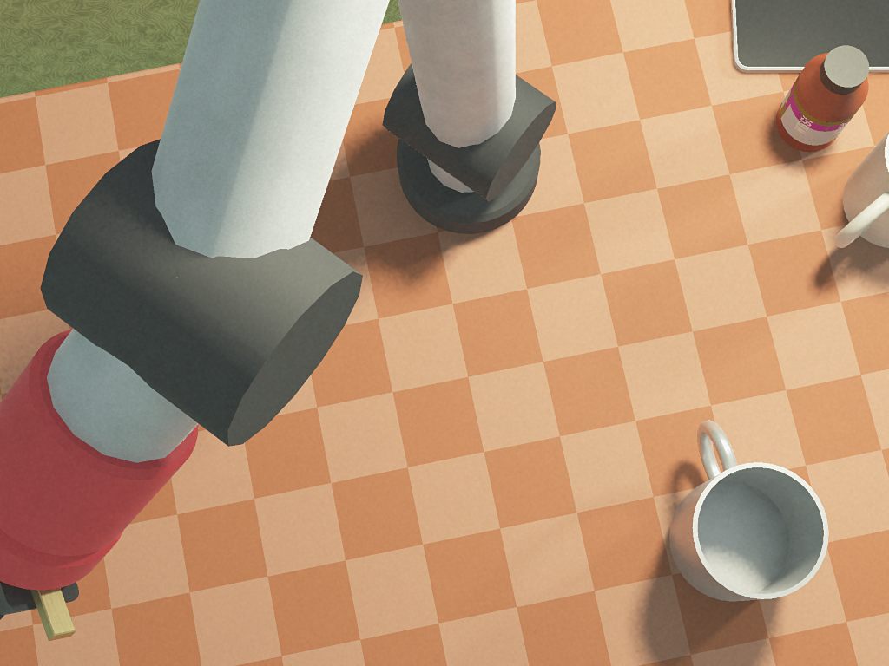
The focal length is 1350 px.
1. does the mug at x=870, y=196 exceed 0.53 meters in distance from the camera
Yep
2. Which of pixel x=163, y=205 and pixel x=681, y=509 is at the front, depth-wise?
Pixel x=163, y=205
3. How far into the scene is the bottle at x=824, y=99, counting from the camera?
Around 0.924 meters
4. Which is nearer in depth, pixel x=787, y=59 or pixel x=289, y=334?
Pixel x=289, y=334
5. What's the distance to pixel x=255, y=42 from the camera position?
Around 0.434 meters
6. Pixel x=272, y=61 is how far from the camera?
Around 0.435 meters
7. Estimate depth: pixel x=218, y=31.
Around 0.439 meters
